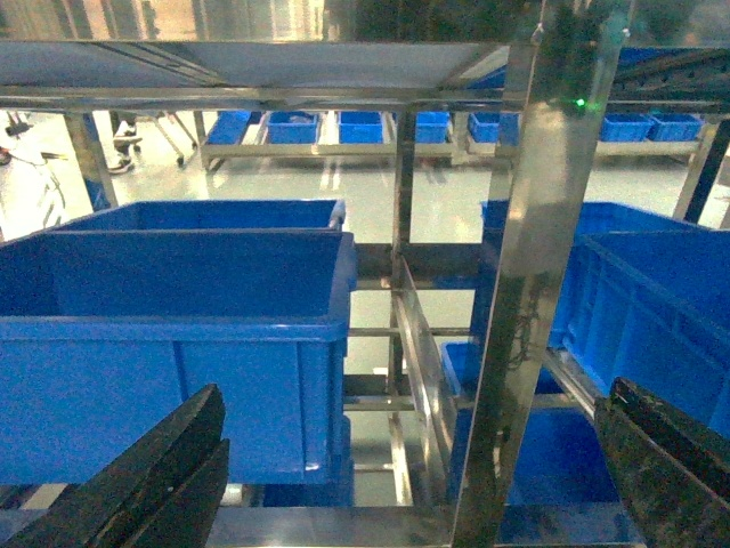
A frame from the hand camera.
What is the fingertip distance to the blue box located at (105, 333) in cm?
33.3cm
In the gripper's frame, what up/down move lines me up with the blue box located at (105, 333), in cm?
down by 14.1cm
